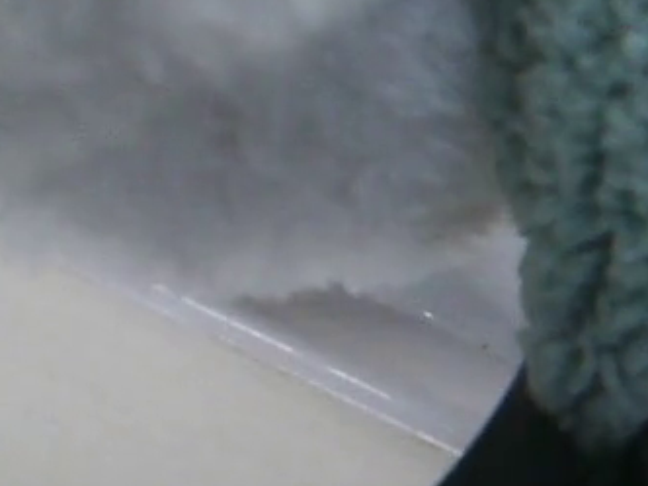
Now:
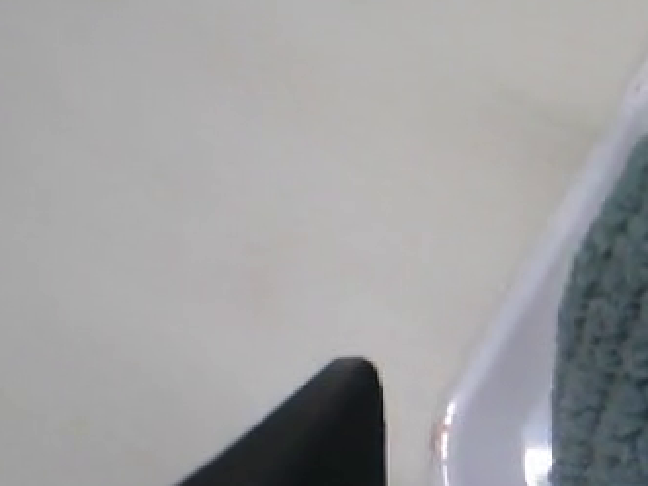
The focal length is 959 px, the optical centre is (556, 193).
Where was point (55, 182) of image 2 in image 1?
out of view
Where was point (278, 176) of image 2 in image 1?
out of view
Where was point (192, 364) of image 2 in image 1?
out of view
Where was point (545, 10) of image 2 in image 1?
out of view
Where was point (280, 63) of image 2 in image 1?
out of view
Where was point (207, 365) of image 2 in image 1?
out of view
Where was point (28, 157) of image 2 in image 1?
out of view
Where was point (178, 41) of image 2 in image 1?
out of view
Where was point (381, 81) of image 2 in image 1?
out of view
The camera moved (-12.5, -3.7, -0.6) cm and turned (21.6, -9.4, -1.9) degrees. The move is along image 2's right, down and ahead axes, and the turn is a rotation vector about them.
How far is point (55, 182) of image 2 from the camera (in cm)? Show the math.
In image 1: out of view, so can't triangulate
Depth by eye: about 29.4 cm
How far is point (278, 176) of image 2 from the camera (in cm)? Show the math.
In image 1: out of view, so can't triangulate
Depth by eye: about 28.2 cm
